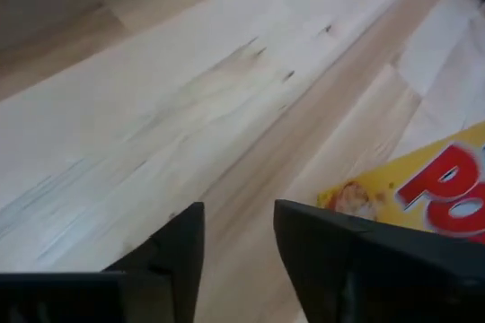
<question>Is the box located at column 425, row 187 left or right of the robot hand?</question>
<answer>right</answer>
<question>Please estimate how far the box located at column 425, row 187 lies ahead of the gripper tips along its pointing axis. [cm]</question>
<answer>approx. 1.7 centimetres</answer>
